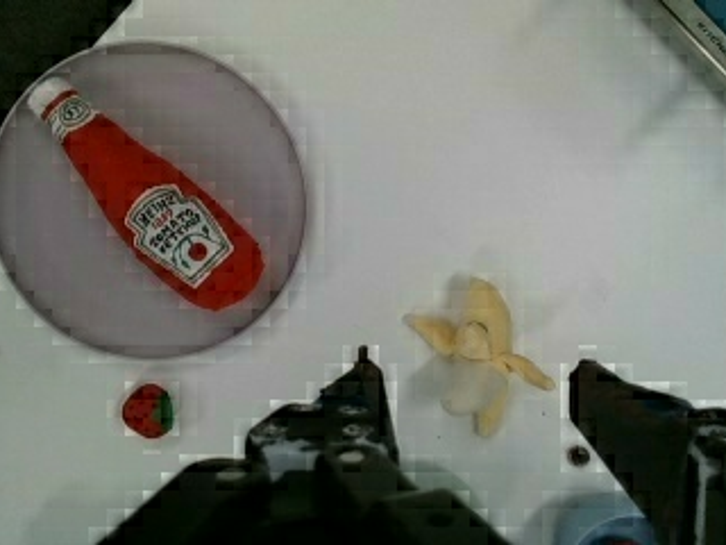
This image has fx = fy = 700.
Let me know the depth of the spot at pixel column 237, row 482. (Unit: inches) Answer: 4.0 inches.
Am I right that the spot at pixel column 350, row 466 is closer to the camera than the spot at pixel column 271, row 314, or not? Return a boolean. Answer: True
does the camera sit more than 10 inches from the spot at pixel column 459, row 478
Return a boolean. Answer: True
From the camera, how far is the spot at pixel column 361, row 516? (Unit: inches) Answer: 3.5 inches.
